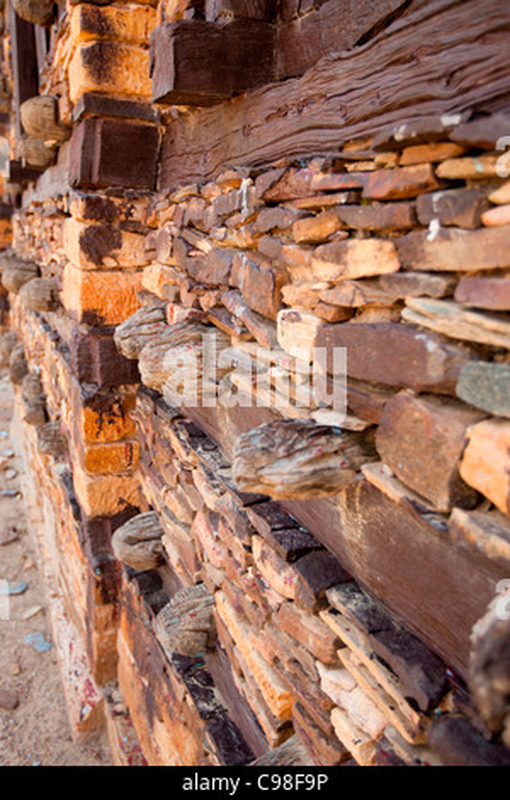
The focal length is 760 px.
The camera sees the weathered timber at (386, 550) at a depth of 136 centimeters.
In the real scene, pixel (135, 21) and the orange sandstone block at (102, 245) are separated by 68 centimeters, point to point.
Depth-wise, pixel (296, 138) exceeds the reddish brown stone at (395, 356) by 30 centimeters.
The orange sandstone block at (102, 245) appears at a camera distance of 248 centimeters.
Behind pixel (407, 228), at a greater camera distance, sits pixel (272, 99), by 42 centimeters.
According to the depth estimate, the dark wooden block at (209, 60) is 169 centimeters from the camera.
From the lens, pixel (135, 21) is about 231 centimeters away.
